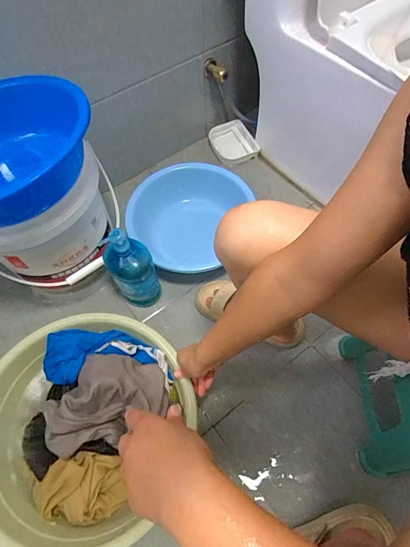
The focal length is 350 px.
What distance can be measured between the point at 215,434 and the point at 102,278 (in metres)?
0.453

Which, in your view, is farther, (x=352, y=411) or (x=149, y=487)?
(x=352, y=411)

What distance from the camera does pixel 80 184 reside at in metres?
0.636

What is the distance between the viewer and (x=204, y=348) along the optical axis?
0.520 meters

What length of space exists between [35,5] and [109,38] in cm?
18.1

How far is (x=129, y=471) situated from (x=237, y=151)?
95.8cm

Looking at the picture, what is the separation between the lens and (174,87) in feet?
3.129

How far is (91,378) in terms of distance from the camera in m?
0.599

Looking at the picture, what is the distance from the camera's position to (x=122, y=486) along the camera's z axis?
2.044ft

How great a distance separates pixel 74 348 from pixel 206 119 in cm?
83.0

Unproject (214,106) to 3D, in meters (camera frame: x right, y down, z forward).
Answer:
(0.030, -0.526, 1.105)

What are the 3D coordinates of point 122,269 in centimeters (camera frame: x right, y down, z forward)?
(-17.9, -0.9, 75.4)

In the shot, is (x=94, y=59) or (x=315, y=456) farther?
(x=94, y=59)

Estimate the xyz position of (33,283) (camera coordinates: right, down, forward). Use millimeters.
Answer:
(-361, 20, 734)

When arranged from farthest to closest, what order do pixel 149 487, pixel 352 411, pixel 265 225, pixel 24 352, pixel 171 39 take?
pixel 171 39
pixel 352 411
pixel 24 352
pixel 265 225
pixel 149 487

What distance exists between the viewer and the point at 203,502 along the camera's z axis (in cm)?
23.6

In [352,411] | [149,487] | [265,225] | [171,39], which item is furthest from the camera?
[171,39]

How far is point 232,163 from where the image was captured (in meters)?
1.054

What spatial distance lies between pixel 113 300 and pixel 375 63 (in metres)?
0.755

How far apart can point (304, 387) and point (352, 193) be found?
58.4 cm

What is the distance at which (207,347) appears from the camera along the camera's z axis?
51.5 cm

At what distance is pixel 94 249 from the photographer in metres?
0.771
